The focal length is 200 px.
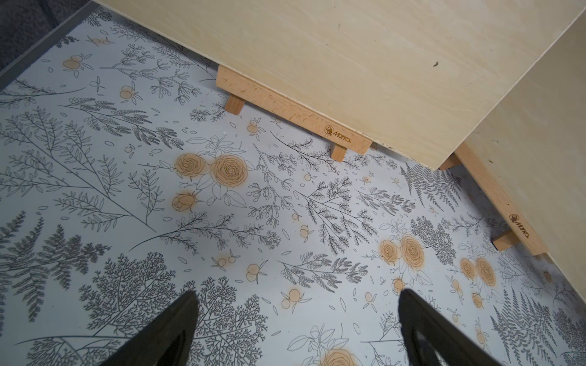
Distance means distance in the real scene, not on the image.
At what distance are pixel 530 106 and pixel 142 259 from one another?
20.40 inches

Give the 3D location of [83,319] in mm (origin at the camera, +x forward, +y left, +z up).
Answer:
(146, 152, -92)

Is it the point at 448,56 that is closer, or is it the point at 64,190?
the point at 64,190

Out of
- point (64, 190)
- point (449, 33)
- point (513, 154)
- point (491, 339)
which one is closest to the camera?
point (64, 190)

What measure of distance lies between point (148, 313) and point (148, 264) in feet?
0.113

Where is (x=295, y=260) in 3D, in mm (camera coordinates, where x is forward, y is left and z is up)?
(220, 0, -78)

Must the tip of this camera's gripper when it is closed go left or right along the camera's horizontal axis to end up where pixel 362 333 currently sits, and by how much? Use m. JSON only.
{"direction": "right", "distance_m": 0.068}

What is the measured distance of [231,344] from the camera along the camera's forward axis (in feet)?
0.561

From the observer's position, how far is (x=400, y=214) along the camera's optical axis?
0.305 meters

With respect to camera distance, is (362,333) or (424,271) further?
(424,271)

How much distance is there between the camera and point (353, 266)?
242mm

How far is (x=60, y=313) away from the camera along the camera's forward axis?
0.143 metres

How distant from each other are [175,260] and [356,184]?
23.3cm

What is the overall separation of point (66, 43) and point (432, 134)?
435mm

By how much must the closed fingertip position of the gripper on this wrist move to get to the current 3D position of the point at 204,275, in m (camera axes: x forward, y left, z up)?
(0.089, 0.082, -0.028)

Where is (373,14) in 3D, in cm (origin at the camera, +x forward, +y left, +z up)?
(19.6, -7.3, 15.0)

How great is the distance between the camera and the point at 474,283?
301mm

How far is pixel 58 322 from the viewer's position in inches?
5.57

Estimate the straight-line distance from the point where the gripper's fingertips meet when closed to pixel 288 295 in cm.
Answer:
12.1

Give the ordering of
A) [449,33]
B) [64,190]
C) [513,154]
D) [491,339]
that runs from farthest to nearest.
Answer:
[513,154], [491,339], [449,33], [64,190]

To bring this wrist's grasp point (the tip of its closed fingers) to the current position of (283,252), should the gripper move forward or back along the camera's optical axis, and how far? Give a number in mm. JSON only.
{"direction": "forward", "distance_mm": 123}

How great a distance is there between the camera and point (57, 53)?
0.217 m

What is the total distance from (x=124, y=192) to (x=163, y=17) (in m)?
0.164

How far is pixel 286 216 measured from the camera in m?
0.237

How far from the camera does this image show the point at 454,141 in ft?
0.880

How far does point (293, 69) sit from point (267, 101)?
0.043 m

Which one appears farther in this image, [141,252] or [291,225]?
[291,225]
